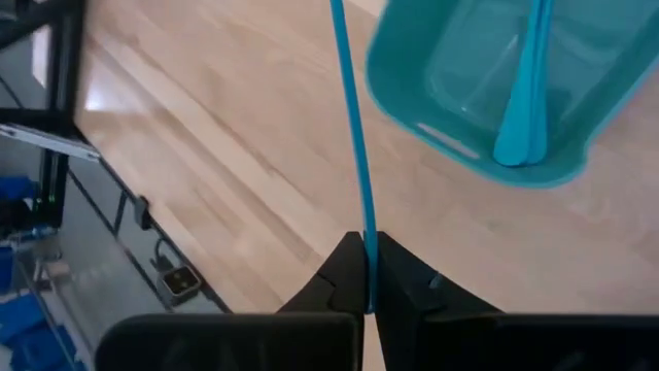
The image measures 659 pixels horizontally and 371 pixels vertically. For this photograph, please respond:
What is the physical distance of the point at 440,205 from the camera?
29.3 cm

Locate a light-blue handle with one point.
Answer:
(356, 135)

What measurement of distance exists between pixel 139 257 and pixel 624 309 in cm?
260.1

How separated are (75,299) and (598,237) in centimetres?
384.8

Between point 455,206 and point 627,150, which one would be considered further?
point 455,206

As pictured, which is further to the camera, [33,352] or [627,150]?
[33,352]

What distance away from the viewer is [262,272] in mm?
429

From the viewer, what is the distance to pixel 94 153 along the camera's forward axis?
0.611 meters

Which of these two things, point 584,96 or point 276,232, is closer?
point 584,96

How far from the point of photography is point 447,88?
0.886 ft

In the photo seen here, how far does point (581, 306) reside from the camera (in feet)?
0.817

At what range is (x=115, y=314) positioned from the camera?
266.9 cm

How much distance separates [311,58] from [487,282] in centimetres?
26.7

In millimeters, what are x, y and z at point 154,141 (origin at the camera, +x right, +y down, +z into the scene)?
(-269, -70, 509)

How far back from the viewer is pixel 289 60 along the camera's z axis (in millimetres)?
352

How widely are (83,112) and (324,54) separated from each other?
0.537 metres

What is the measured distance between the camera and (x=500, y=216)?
0.268m

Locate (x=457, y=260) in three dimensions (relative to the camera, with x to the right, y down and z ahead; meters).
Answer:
(0.111, 0.064, 0.293)
